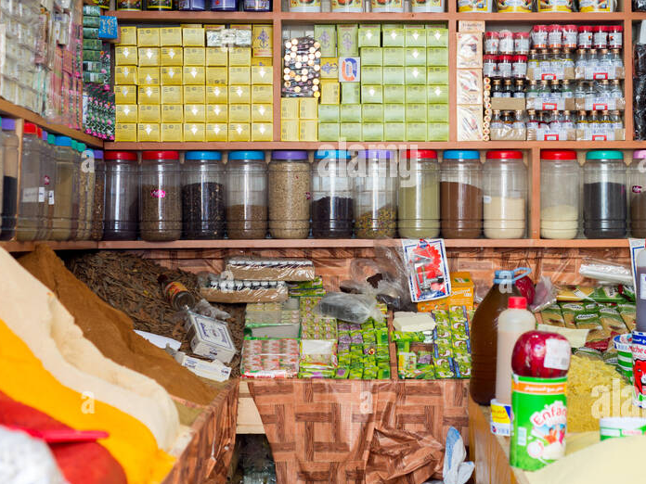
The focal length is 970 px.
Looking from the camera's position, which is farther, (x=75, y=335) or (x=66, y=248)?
(x=66, y=248)

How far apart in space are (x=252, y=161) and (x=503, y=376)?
1840 mm

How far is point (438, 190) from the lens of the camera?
11.8ft

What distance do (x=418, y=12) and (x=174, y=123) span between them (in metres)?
0.99

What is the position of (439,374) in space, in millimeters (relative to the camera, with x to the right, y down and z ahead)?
(354, 400, 2953)

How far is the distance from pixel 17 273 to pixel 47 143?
0.87 metres

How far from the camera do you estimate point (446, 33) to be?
11.8 feet

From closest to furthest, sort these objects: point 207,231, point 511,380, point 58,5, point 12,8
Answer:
point 511,380, point 12,8, point 58,5, point 207,231

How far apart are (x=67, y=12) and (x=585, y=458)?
2.04 m

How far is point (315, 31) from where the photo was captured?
3658 millimetres

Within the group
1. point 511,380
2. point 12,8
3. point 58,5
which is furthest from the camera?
point 58,5

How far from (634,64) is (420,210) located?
3.32 ft

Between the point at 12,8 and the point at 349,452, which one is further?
the point at 349,452

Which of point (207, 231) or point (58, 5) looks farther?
point (207, 231)

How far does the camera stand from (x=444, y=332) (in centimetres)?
319

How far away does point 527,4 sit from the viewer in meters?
3.60

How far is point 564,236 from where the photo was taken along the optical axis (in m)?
3.52

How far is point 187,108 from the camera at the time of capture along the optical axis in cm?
361

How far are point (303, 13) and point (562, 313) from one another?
144cm

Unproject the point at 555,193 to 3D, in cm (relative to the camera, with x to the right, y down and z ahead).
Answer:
(87, -18, 361)

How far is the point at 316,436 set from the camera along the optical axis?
291 centimetres

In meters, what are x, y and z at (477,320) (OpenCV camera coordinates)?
(0.40, 0.20, 2.51)

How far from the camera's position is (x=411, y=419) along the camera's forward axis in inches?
115
